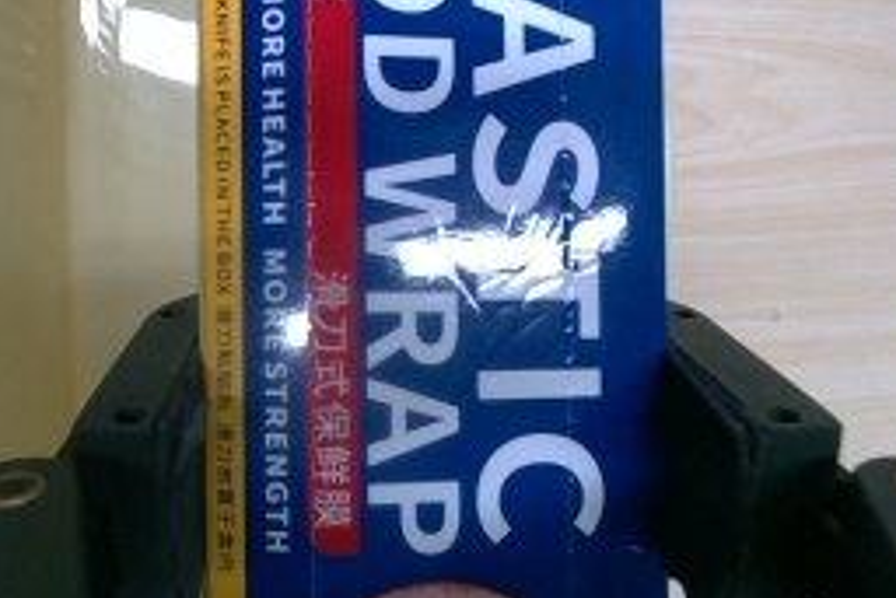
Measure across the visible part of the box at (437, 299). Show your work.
Physical span ≈ 5.3 cm
Opposite edges: (205, 301), (664, 298)
Span in pixels = √((664 − 205)² + (301 − 298)²) = 459 px
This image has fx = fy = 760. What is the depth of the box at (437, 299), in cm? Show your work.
Distance from the camera = focal length × physical span ÷ span in pixels = 760 × 5.3 ÷ 459 = 8.8 cm
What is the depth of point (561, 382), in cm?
8.6
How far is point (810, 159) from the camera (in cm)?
33.5
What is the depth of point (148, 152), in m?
0.29
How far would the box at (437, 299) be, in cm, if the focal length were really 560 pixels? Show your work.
Distance from the camera = focal length × physical span ÷ span in pixels = 560 × 5.3 ÷ 459 = 6.5 cm
